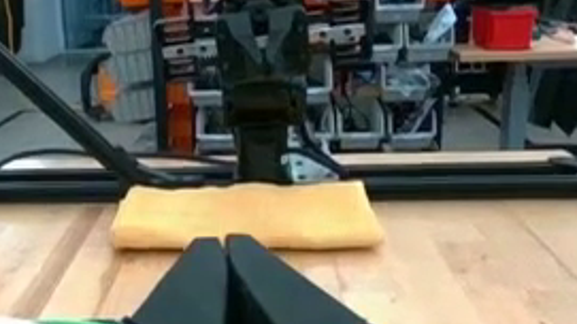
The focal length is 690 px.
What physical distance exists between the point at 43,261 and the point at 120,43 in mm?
2369

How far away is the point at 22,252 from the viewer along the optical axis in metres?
0.621

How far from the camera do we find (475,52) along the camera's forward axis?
2346mm

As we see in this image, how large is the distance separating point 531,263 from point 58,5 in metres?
5.129

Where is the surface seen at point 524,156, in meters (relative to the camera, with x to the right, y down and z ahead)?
(0.268, -0.007, 0.874)

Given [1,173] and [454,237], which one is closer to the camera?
[454,237]

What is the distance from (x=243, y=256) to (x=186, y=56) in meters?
0.542

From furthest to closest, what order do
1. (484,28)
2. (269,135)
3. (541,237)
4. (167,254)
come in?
(484,28) → (269,135) → (541,237) → (167,254)

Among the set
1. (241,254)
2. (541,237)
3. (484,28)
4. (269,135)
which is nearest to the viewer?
(241,254)

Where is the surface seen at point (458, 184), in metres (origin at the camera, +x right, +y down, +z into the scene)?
(0.174, 0.023, 0.782)

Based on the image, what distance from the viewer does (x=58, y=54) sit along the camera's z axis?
5.212 m

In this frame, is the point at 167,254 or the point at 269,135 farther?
the point at 269,135

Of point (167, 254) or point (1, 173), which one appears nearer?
point (167, 254)

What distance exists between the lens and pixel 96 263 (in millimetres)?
605

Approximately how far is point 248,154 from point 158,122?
1891mm

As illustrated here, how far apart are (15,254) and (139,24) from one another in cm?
225.6

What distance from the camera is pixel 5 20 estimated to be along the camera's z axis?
16.350 ft

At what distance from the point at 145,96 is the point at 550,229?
7.679 ft

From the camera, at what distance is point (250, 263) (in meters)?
0.094

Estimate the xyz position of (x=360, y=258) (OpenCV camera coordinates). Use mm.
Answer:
(59, 84, 630)

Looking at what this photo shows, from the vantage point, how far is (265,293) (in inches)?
3.33

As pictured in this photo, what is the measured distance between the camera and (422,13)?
2.258 metres

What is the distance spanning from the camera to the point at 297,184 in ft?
2.489
